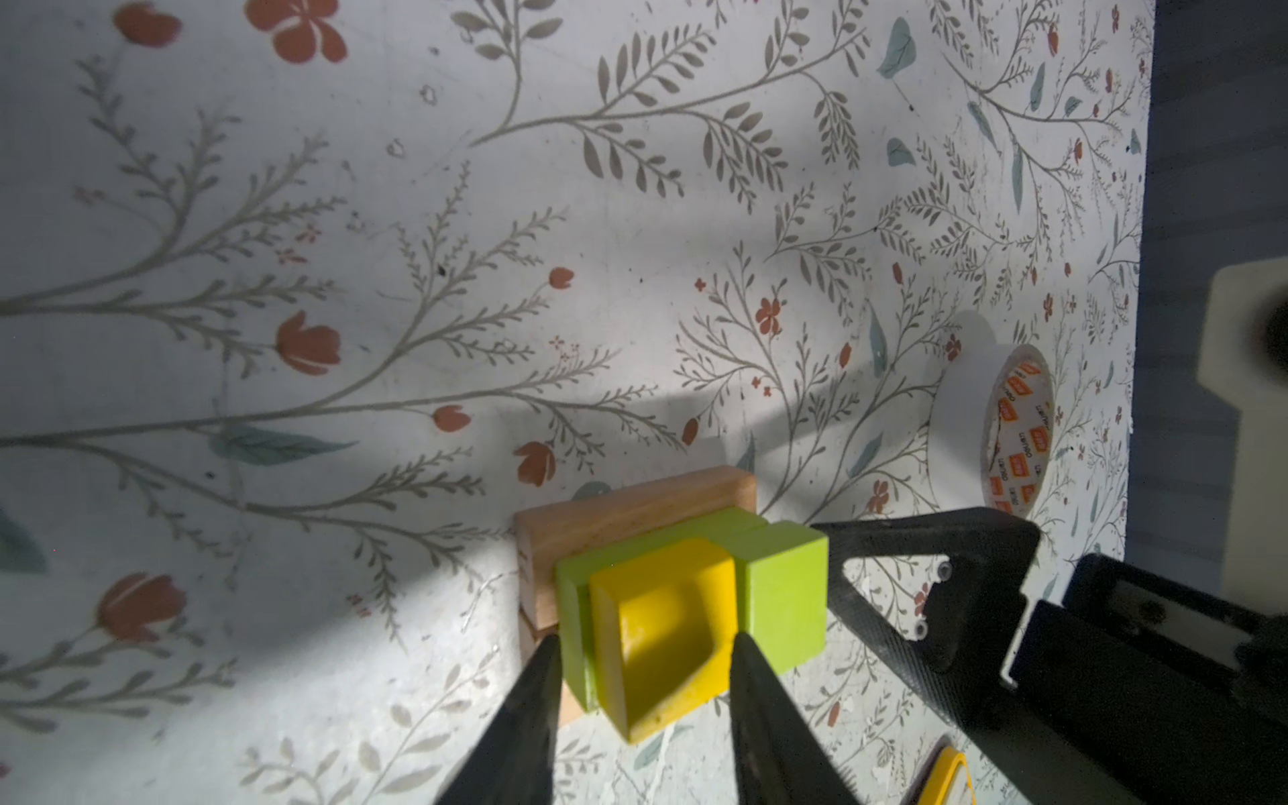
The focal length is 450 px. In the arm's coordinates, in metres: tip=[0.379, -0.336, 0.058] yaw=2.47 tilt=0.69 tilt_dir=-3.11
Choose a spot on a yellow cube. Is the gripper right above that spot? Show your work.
Yellow cube: pixel (663, 628)
Where the gripper would land: (640, 665)
Error right in the picture: about 0.004 m
Error up in the picture: about 0.007 m
Picture right, in the arm's axes = (cos(yaw), sin(yaw)) = (cos(2.47), sin(2.47)) = (-0.783, 0.622)
Picture up, in the arm's axes = (-sin(yaw), cos(yaw)) = (-0.622, -0.783)
Move = error right * picture right + error up * picture up = 0.004 * (-0.783, 0.622) + 0.007 * (-0.622, -0.783) = (-0.007, -0.003) m
New position = tip + move = (0.379, -0.336) + (-0.007, -0.003) = (0.372, -0.339) m
Distance to move = sqrt((-0.007)^2 + (-0.003)^2) = 0.008 m
Lined up (within 0.02 m)? 0.008 < 0.02, so yes
